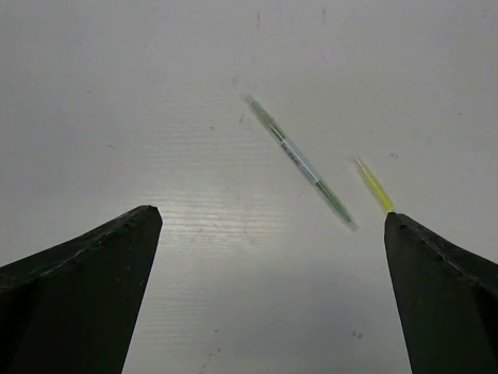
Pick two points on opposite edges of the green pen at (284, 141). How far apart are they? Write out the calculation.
Physical size: about 15.3 cm
Opposite edges: (247, 96), (355, 227)
Apparent size = sqrt((355 - 247)^2 + (227 - 96)^2) = 170 px
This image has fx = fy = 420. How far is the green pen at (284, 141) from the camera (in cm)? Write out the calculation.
Depth = focal length * physical size / apparent size = 420 * 15.3 / 170 = 37.8 cm
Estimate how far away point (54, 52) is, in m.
0.380
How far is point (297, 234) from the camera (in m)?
0.362
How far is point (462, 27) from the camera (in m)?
0.410
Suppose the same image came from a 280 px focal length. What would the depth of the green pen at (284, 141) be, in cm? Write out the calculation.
Depth = focal length * physical size / apparent size = 280 * 15.3 / 170 = 25.2 cm
